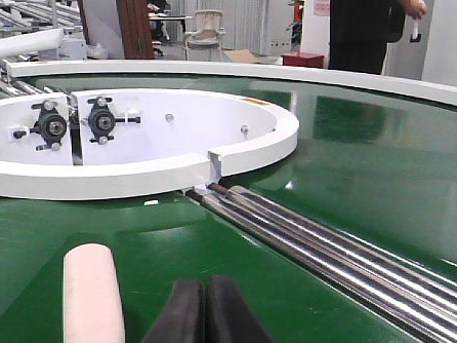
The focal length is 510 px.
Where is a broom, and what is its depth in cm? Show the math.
Position in the image: (94, 314)
Edges: (62, 328), (124, 325)
Apparent span = sqrt((124 - 62)^2 + (328 - 325)^2) = 62 px
Actual span ≈ 4.0 cm
Depth = focal length * actual span / apparent span = 510 * 4.0 / 62 = 32.9 cm
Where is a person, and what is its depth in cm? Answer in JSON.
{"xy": [370, 10], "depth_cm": 287.9}
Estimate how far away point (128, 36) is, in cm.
213.9
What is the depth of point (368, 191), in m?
0.698
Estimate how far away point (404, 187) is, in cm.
71.6
